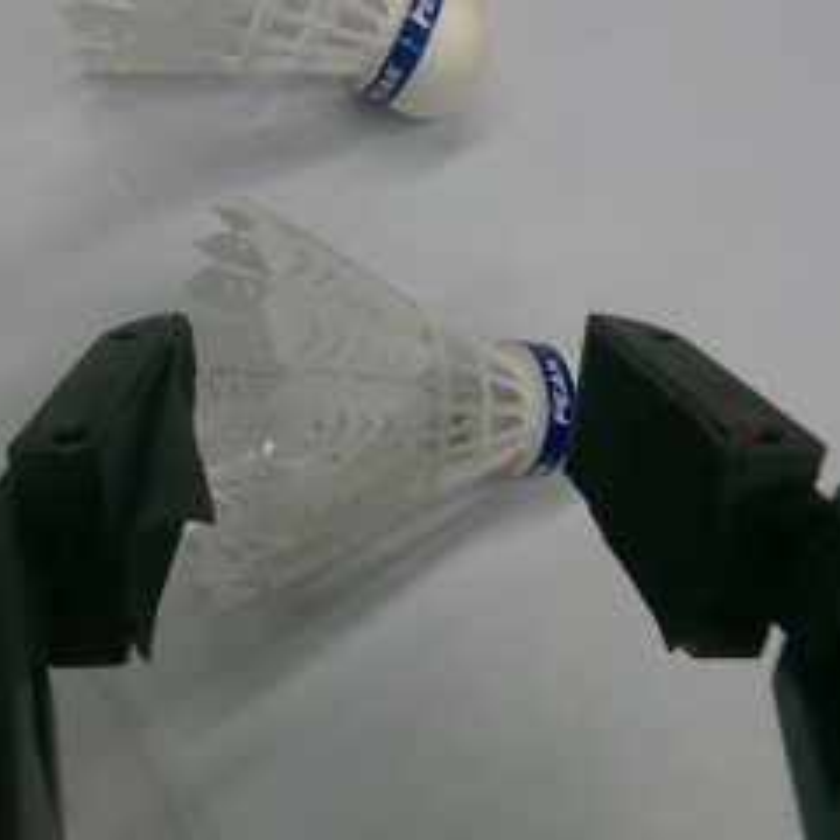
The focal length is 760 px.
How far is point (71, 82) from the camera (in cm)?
16.2
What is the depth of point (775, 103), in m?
0.182
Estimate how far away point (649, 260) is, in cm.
17.0
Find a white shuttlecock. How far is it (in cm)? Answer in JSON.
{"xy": [404, 43], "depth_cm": 14.5}
